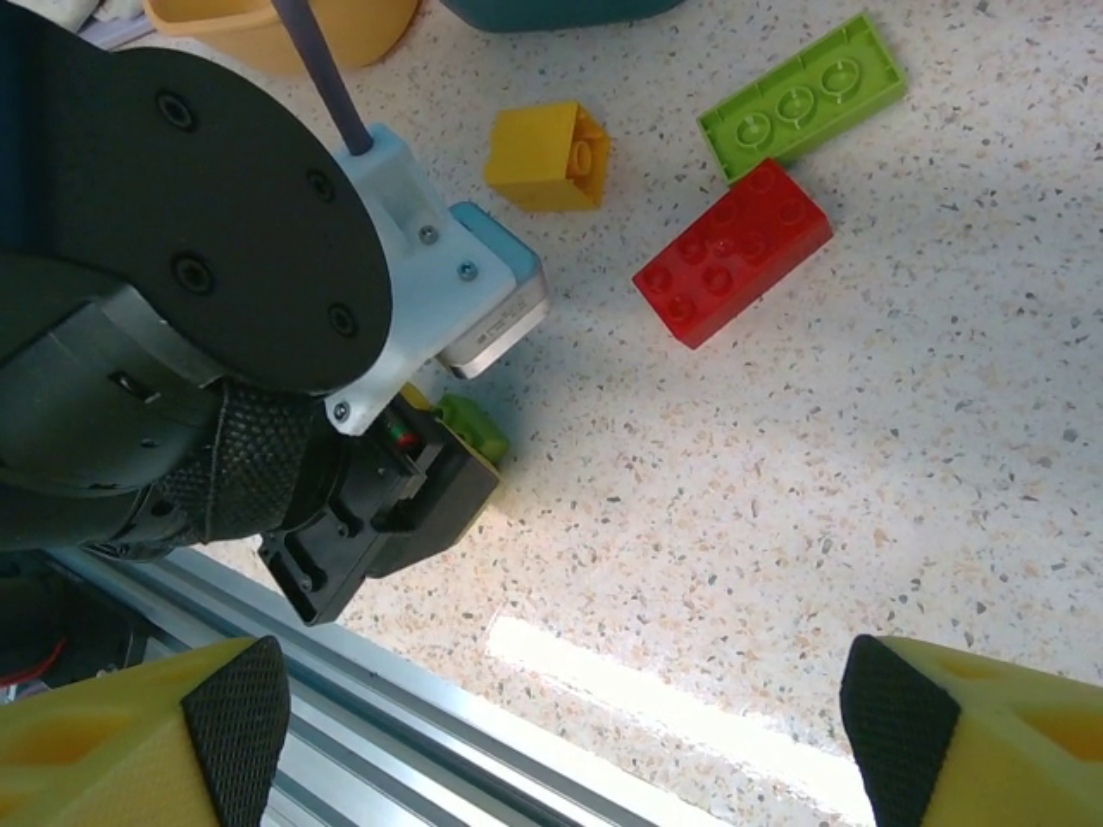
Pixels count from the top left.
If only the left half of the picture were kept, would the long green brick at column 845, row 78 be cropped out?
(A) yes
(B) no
(A)
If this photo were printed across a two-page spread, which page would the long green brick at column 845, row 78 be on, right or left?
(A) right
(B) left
(A)
